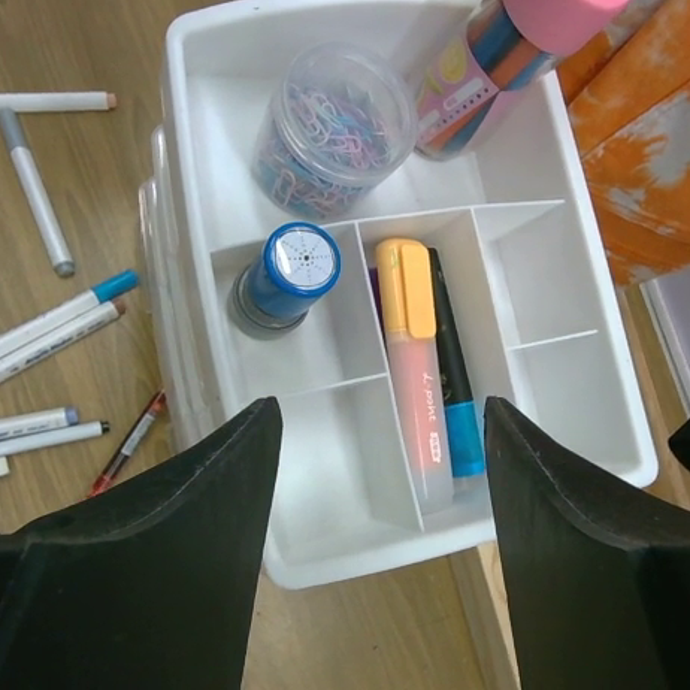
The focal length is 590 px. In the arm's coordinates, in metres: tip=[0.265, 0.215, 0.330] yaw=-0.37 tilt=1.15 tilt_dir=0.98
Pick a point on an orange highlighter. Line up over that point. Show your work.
Orange highlighter: at (414, 378)
Going straight down, the gripper lands at: (208, 454)
Error right in the picture ≈ 0.051 m
Error up in the picture ≈ 0.024 m
Picture right, in the arm's axes = (cos(yaw), sin(yaw)) = (cos(-0.37), sin(-0.37)) = (0.932, -0.362)
Picture up, in the arm's axes = (-sin(yaw), cos(yaw)) = (0.362, 0.932)
Move = error right × picture right + error up × picture up = 0.051 × (0.932, -0.362) + 0.024 × (0.362, 0.932) = (0.056, 0.004) m
Goal = tip + move = (0.265, 0.215) + (0.056, 0.004) = (0.321, 0.219) m
Distance to move = √(0.056² + 0.004²) = 0.056 m
Already lined up (within 0.02 m)? 0.056 ≥ 0.02, so no
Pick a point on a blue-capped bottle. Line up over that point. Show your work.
Blue-capped bottle: at (288, 272)
Going straight down, the gripper lands at: (208, 454)
Error right in the picture ≈ -0.013 m (as if seen from straight overhead; perspective puts the point's pixel right of the landing spot)
Error up in the picture ≈ 0.052 m
Picture right, in the arm's axes = (cos(yaw), sin(yaw)) = (cos(-0.37), sin(-0.37)) = (0.932, -0.362)
Picture up, in the arm's axes = (-sin(yaw), cos(yaw)) = (0.362, 0.932)
Move = error right × picture right + error up × picture up = -0.013 × (0.932, -0.362) + 0.052 × (0.362, 0.932) = (0.007, 0.053) m
Goal = tip + move = (0.265, 0.215) + (0.007, 0.053) = (0.272, 0.268) m
Distance to move = √(0.007² + 0.053²) = 0.053 m
Already lined up (within 0.02 m)? 0.053 ≥ 0.02, so no
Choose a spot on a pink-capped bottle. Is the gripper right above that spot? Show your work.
Pink-capped bottle: at (520, 35)
Going straight down, the gripper lands at: (208, 454)
Error right in the picture ≈ 0.067 m
Error up in the picture ≈ 0.149 m
Picture right, in the arm's axes = (cos(yaw), sin(yaw)) = (cos(-0.37), sin(-0.37)) = (0.932, -0.362)
Picture up, in the arm's axes = (-sin(yaw), cos(yaw)) = (0.362, 0.932)
Move = error right × picture right + error up × picture up = 0.067 × (0.932, -0.362) + 0.149 × (0.362, 0.932) = (0.116, 0.115) m
Goal = tip + move = (0.265, 0.215) + (0.116, 0.115) = (0.381, 0.330) m
Distance to move = √(0.116² + 0.115²) = 0.163 m
Lined up (within 0.02 m)? 0.163 ≥ 0.02, so no
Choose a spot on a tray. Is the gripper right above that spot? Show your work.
Tray: at (223, 35)
Going straight down, the gripper lands at: (208, 454)
Error right in the picture ≈ -0.035 m (as if seen from straight overhead; perspective puts the point's pixel right of the landing spot)
Error up in the picture ≈ 0.163 m
Picture right, in the arm's axes = (cos(yaw), sin(yaw)) = (cos(-0.37), sin(-0.37)) = (0.932, -0.362)
Picture up, in the arm's axes = (-sin(yaw), cos(yaw)) = (0.362, 0.932)
Move = error right × picture right + error up × picture up = -0.035 × (0.932, -0.362) + 0.163 × (0.362, 0.932) = (0.026, 0.165) m
Goal = tip + move = (0.265, 0.215) + (0.026, 0.165) = (0.291, 0.380) m
Distance to move = √(0.026² + 0.165²) = 0.167 m
Lined up (within 0.02 m)? 0.167 ≥ 0.02, so no
